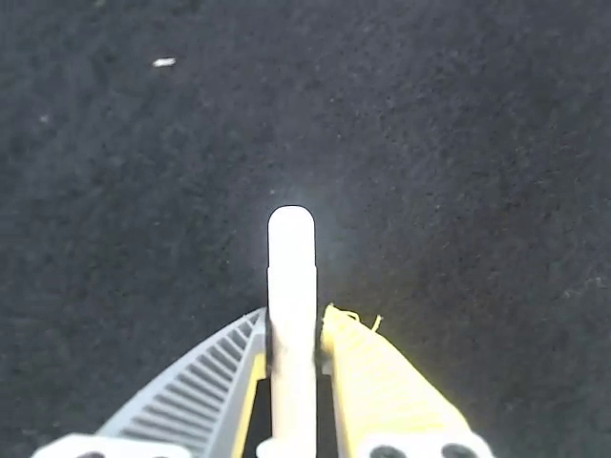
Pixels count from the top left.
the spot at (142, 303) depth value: 0.138 meters
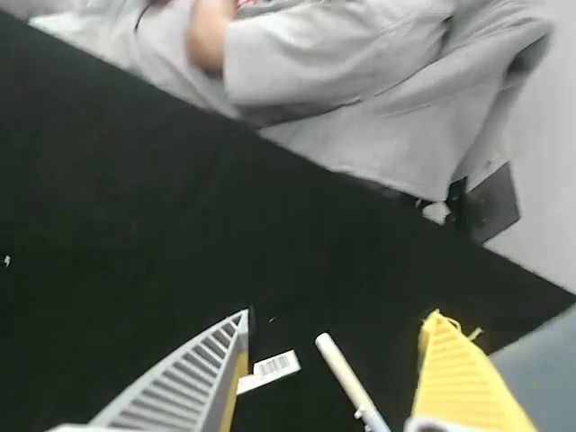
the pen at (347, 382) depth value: 0.332 meters
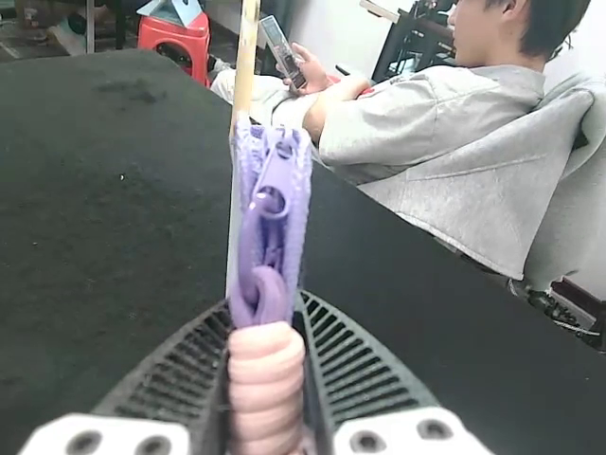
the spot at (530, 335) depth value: 0.477 meters
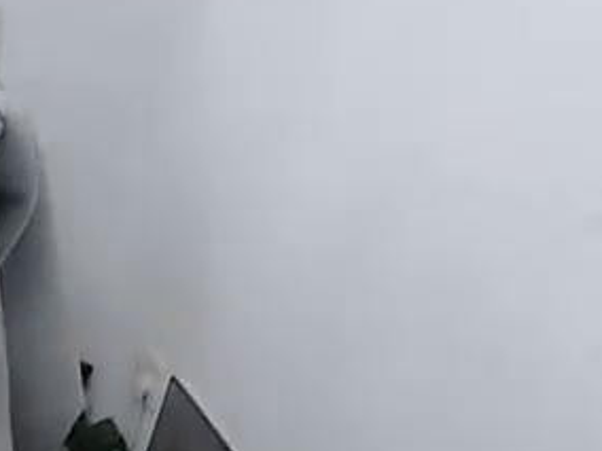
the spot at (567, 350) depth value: 0.815 meters
